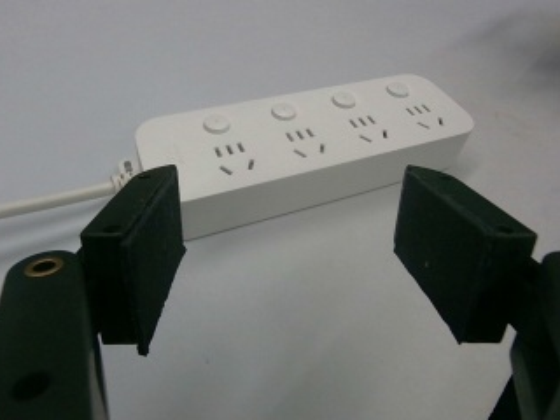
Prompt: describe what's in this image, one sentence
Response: A white power strip with four outlet groups and four buttons sits on a pale surface, with two dark gripper fingers in the foreground.

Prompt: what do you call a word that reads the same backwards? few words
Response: A palindrome

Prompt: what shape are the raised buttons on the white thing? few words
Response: Round

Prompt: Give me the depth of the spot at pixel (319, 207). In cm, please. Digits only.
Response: 22.6

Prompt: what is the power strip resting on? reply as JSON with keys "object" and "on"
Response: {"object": "power strip", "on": "pale surface"}

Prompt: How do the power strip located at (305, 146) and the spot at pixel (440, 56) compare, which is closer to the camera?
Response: power strip located at (305, 146)

